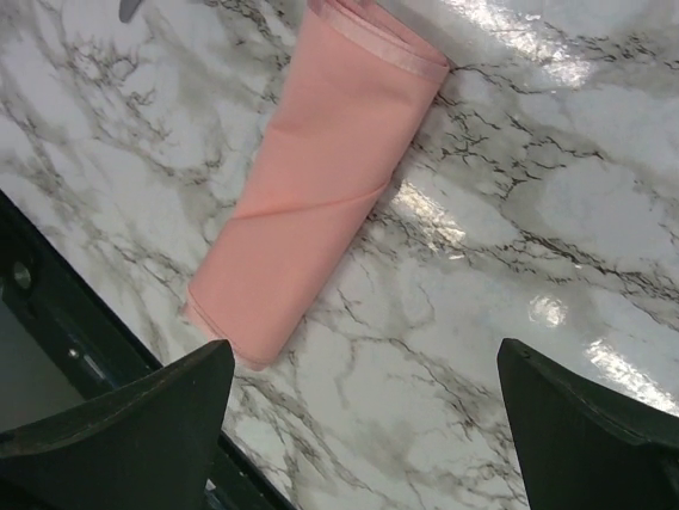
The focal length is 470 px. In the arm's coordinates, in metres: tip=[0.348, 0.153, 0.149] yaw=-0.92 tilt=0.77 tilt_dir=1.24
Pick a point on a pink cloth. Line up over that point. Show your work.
Pink cloth: pixel (364, 80)
Where the gripper would land: (484, 270)
Offset right in the picture ≈ -0.057 m
Offset up in the picture ≈ 0.100 m
Picture right, in the arm's axes = (cos(yaw), sin(yaw)) = (cos(-0.92), sin(-0.92)) = (0.606, -0.796)
Picture up, in the arm's axes = (-sin(yaw), cos(yaw)) = (0.796, 0.606)
Move = offset right · picture right + offset up · picture up = -0.057 · (0.606, -0.796) + 0.100 · (0.796, 0.606) = (0.045, 0.106) m
Target = tip + move = (0.348, 0.153) + (0.045, 0.106) = (0.393, 0.259) m
Distance to move = √(0.045² + 0.106²) = 0.115 m
Lined up already (within 0.02 m)? 0.115 ≥ 0.02, so no
